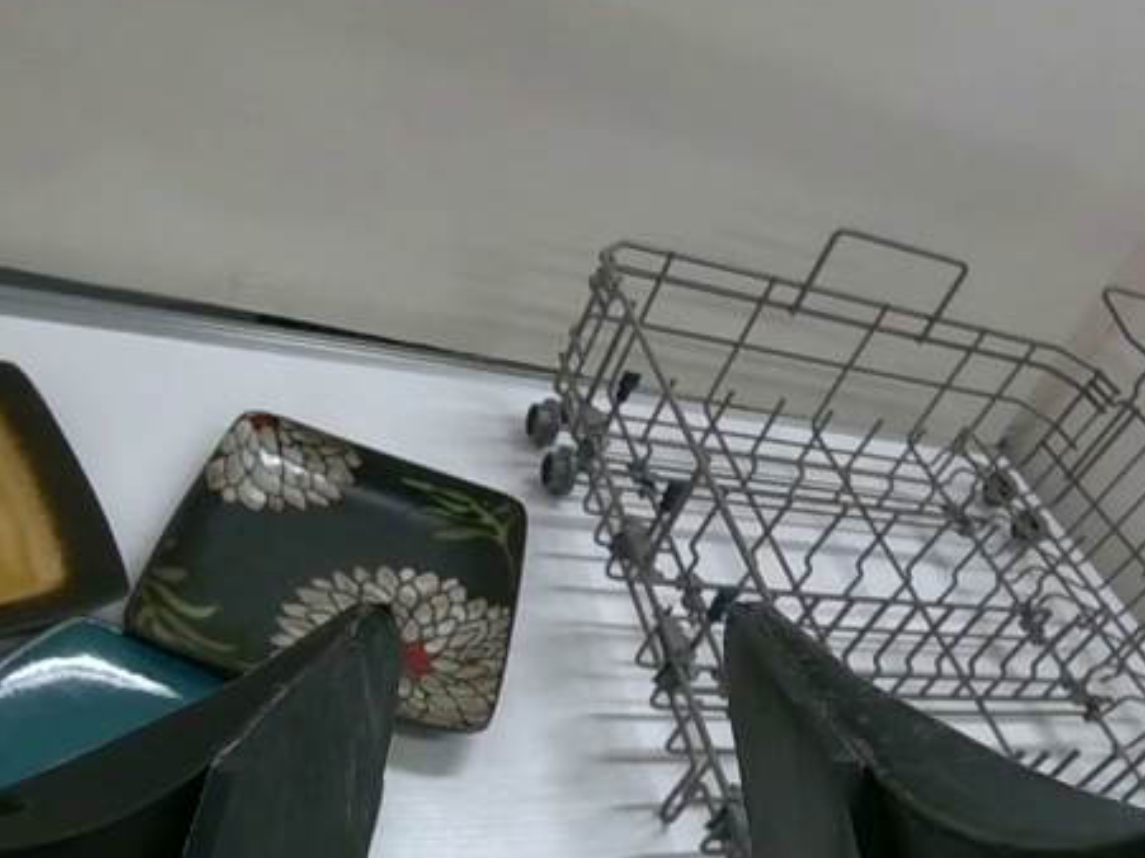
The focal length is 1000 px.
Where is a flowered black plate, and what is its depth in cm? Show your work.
Location: (298, 526)
Endpoints: (173, 516), (511, 628)
Span in the image = sqrt((511 - 173)^2 + (628 - 516)^2) = 356 px
True span ≈ 19.3 cm
Distance from the camera = focal length * true span / span in the image = 1000 * 19.3 / 356 = 54.2 cm
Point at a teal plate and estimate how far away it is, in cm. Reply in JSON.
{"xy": [85, 684], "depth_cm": 43.8}
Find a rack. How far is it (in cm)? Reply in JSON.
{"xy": [1065, 552], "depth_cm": 86.3}
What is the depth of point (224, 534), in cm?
54.5
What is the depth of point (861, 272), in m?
0.874
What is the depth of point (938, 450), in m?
0.998
